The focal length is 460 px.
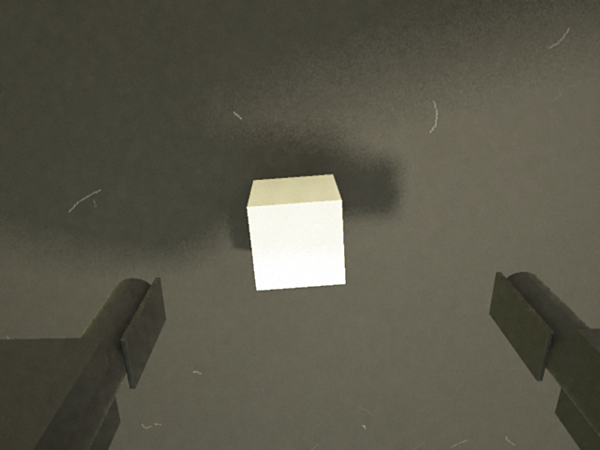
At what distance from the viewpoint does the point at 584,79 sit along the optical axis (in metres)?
0.194

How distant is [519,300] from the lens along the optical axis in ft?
0.407

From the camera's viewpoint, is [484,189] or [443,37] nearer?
[443,37]

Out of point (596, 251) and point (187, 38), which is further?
point (596, 251)

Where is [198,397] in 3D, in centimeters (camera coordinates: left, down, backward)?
(5.6, 9.4, -25.2)

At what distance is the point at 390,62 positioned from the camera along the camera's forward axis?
0.190m

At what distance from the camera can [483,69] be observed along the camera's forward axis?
0.192 m

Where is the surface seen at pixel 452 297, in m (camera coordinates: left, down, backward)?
(-0.077, 0.037, -0.232)

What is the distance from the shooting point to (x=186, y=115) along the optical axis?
0.195 m

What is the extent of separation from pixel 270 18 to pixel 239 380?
179 mm

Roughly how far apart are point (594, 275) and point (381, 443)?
14.8 centimetres

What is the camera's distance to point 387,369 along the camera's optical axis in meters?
0.248

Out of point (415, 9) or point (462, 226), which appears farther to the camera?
point (462, 226)

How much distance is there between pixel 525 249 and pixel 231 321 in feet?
0.489

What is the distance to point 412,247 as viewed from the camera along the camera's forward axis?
0.221 m

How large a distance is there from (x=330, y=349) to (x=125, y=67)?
165 millimetres

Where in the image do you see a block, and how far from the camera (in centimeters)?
(296,232), 17.8 centimeters

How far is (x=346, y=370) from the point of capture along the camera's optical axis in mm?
247
